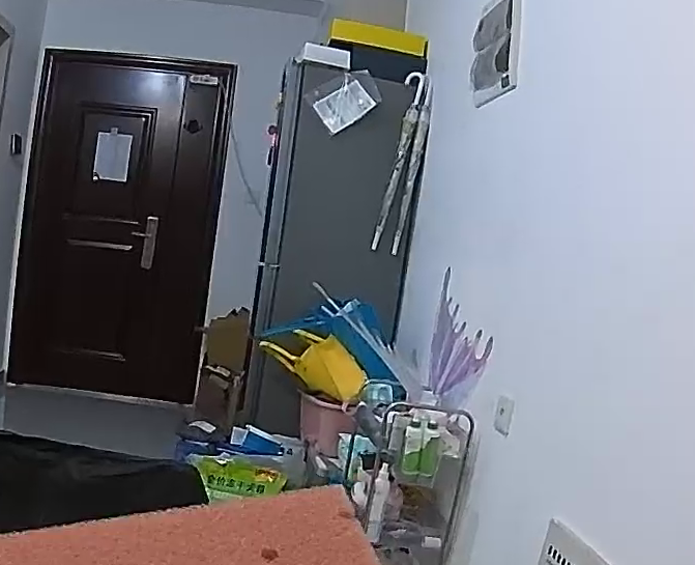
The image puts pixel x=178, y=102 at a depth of 4.56 meters.
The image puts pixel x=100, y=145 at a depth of 4.50 meters.
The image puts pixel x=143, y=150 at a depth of 4.54 meters.
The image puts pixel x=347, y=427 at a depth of 2.45 meters.
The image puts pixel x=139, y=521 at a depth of 0.16 meters.
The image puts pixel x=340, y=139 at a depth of 3.00 meters.
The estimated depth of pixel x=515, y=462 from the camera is 1.75 meters.
